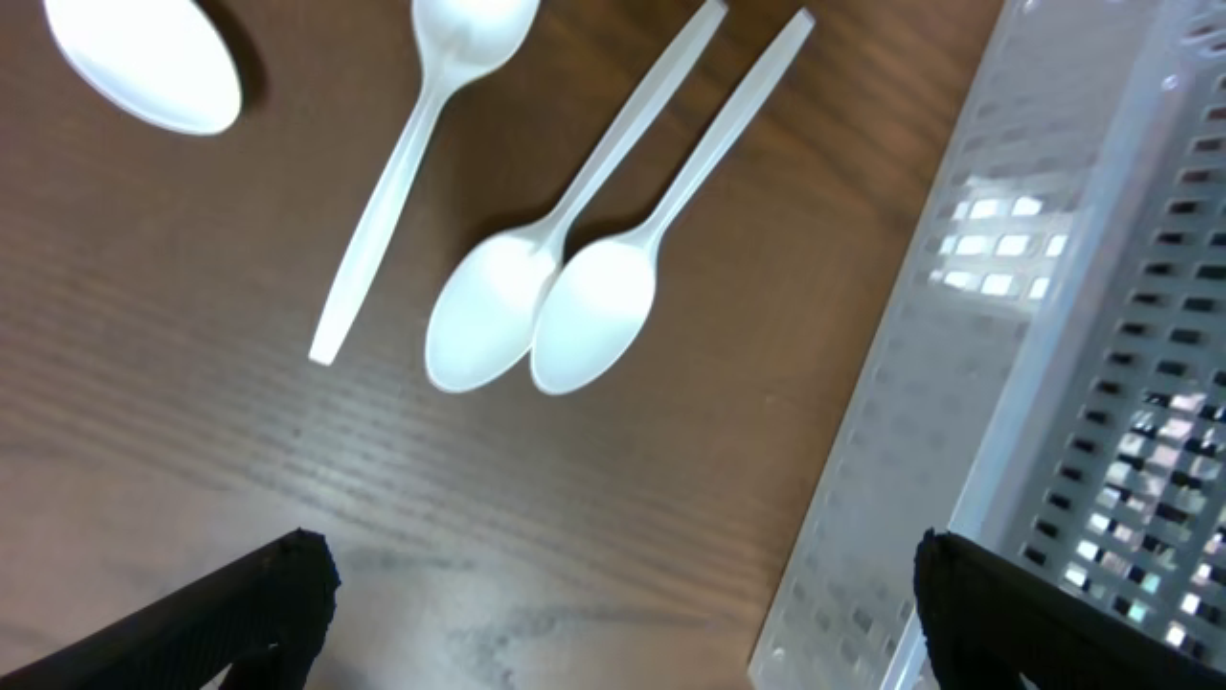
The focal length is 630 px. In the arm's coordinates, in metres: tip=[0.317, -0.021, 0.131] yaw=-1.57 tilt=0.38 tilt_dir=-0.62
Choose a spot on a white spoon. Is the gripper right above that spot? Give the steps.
White spoon: pixel (142, 46)
Going straight down, the gripper lands at: (528, 378)
Offset right in the picture: about -0.112 m
Offset up in the picture: about 0.105 m
Picture right, in the arm's axes = (cos(yaw), sin(yaw)) = (cos(-1.57), sin(-1.57)) = (0.001, -1.000)
Picture up, in the arm's axes = (-sin(yaw), cos(yaw)) = (1.000, 0.001)
Move = offset right * picture right + offset up * picture up = -0.112 * (0.001, -1.000) + 0.105 * (1.000, 0.001) = (0.105, 0.112) m
New position = tip + move = (0.317, -0.021) + (0.105, 0.112) = (0.422, 0.091) m
Distance to move = sqrt(0.105^2 + 0.112^2) = 0.154 m
Lined up (within 0.02 m)? 0.154 >= 0.02, so no
